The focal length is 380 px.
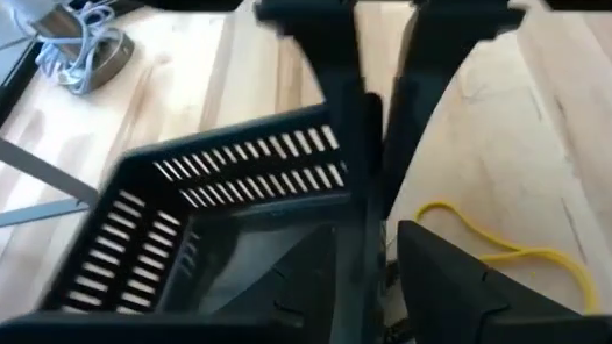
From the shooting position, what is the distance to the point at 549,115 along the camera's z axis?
0.693ft

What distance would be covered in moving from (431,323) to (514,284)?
0.067 feet

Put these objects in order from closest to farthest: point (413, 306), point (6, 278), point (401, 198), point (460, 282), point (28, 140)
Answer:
point (460, 282), point (413, 306), point (401, 198), point (6, 278), point (28, 140)

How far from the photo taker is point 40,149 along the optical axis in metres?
0.44

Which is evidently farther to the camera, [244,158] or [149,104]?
[149,104]

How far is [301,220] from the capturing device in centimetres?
19.7

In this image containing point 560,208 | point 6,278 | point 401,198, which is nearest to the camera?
point 560,208

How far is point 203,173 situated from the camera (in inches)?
8.06

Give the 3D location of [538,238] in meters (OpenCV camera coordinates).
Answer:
(0.116, 0.033, 0.179)

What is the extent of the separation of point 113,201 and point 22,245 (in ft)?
0.73

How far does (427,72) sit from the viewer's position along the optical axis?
107 millimetres

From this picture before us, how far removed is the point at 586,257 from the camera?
0.544ft

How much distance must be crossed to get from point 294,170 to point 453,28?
0.11 meters

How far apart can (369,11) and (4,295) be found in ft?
1.29

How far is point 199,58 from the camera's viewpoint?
1.334 ft

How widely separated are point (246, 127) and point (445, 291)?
0.418 ft

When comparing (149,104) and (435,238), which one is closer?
(435,238)

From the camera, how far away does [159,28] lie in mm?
483

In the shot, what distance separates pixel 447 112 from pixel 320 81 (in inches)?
6.18

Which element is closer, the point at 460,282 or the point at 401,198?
the point at 460,282

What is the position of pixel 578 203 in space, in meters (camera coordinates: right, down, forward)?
(0.138, 0.016, 0.180)

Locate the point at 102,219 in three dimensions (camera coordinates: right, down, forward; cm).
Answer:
(-10.1, 2.4, 19.5)

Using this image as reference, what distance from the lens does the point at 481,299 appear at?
0.200 feet
